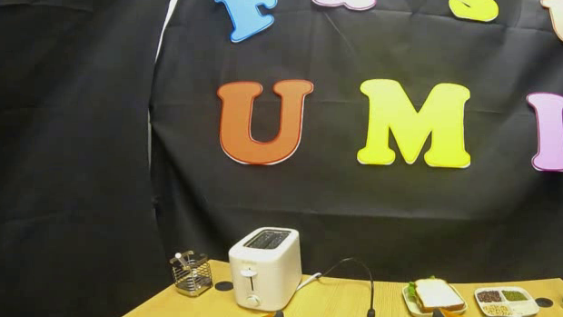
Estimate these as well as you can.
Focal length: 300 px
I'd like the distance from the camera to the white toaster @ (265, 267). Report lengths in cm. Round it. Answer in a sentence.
The distance from the camera to the white toaster @ (265, 267) is 56 centimetres.
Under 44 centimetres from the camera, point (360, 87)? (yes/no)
no
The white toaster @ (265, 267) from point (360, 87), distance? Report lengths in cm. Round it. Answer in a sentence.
The white toaster @ (265, 267) and point (360, 87) sit about 63 centimetres from each other.
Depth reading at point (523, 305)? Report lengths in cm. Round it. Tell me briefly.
The camera sees point (523, 305) at a depth of 38 centimetres.
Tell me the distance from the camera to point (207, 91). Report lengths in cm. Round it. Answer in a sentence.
The distance between the camera and point (207, 91) comes out to 95 centimetres.
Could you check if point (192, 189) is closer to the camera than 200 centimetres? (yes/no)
yes
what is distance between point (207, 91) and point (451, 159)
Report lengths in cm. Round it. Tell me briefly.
The 3D distance between point (207, 91) and point (451, 159) comes to 82 centimetres.
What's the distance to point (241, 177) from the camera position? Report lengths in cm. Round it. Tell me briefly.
Looking through the camera, point (241, 177) is about 90 centimetres away.
